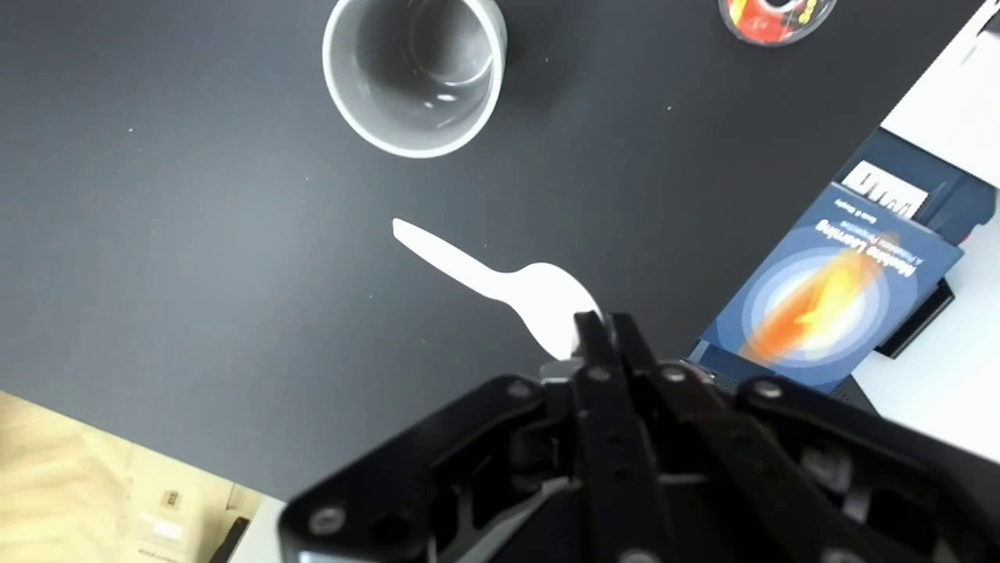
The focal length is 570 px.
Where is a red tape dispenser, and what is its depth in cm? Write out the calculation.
Position in the image: (786, 26)
Edge pixels: (726, 23), (820, 23)
Size in the image = 820 - 726 = 94 px
Physical size ≈ 5.4 cm
Depth = focal length · physical size / size in the image = 570 · 5.4 / 94 = 32.7 cm
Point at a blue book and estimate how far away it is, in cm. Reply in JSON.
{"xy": [855, 264], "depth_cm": 67.7}
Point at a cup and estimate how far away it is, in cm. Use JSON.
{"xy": [415, 51], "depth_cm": 37.9}
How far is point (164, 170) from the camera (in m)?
0.448
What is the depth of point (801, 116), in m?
0.383
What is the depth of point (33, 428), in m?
1.757
